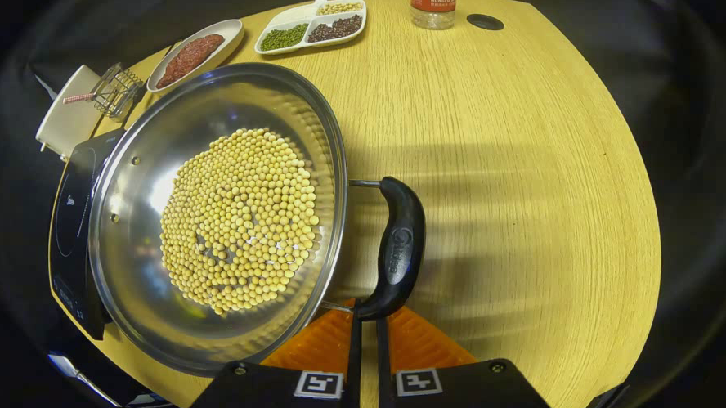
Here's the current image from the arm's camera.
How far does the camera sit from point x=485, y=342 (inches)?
5.9 inches
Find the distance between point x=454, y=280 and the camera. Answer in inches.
6.7 inches
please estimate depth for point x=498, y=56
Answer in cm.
23.9 centimeters
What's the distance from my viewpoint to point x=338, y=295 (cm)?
18.0 centimeters
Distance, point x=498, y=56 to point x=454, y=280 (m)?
0.287 meters
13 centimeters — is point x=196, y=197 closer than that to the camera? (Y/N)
N
